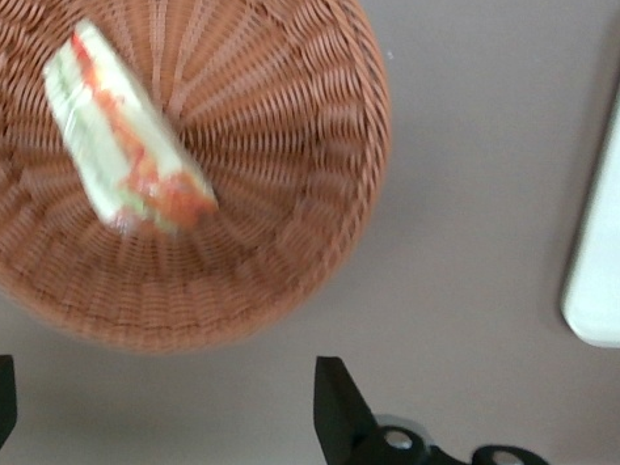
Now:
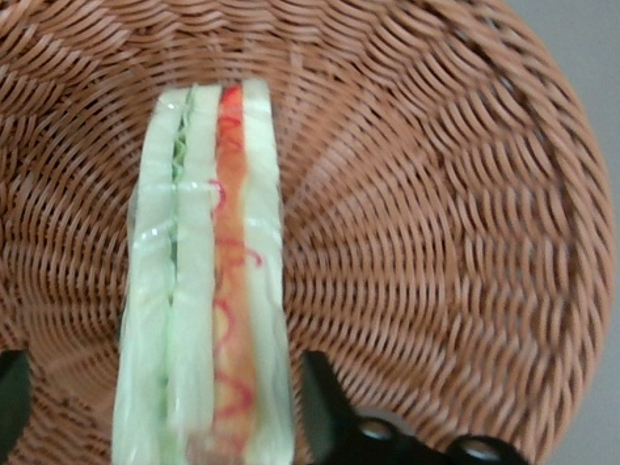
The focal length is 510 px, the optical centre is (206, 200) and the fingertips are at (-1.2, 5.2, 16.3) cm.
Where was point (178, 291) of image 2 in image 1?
[92, 137]
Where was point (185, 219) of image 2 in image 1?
[79, 106]
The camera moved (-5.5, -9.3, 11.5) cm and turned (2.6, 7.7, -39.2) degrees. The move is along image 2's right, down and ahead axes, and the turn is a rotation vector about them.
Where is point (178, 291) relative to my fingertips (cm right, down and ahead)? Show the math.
Same point in image 1: (92, 137)
Lens distortion: small
Without the rotation = (92, 137) rotated by (-2.6, -7.7, 39.2) degrees = (85, 75)
Disparity in y = 75 - 291 = -216 px
Pixels from centre = 75 - 200 = -125 px
Depth = (focal length × move down - pixels from centre × move ahead) / disparity = (510 × (-9.3) - (-125) × 11.5) / (-216) = (-4743 - (-1437.5)) / (-216) = -3305.5 / (-216) = 15.3 cm
Right of the camera = (x - centre x) × depth / focal length = (178 - 206) × 15.3 / 510 = -0.8 cm
Down from the camera = (y - centre y) × depth / focal length = (291 - 200) × 15.3 / 510 = 2.7 cm
From the fingertips = (right, down, depth) - fingertips = (-0.8, 2.7, 15.3) - (-1.2, 5.2, 16.3) = (0.4, -2.5, -1.0) cm
Between the fingers? no
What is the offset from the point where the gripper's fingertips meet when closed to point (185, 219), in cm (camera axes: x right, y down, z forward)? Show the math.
Same point in image 1: (79, 106)
Lens distortion: small
Without the rotation = (79, 106) rotated by (-2.6, -7.7, 39.2) degrees = (95, 42)
Disparity in y = 42 - 219 = -177 px
Pixels from centre = 42 - 200 = -158 px
Depth = (focal length × move down - pixels from centre × move ahead) / disparity = (510 × (-9.3) - (-158) × 11.5) / (-177) = (-4743 - (-1817)) / (-177) = -2926 / (-177) = 16.5 cm
Right of the camera = (x - centre x) × depth / focal length = (185 - 206) × 16.5 / 510 = -0.7 cm
Down from the camera = (y - centre y) × depth / focal length = (219 - 200) × 16.5 / 510 = 0.6 cm
From the fingertips = (right, down, depth) - fingertips = (-0.7, 0.6, 16.5) - (-1.2, 5.2, 16.3) = (0.5, -4.6, 0.2) cm
Between the fingers? no
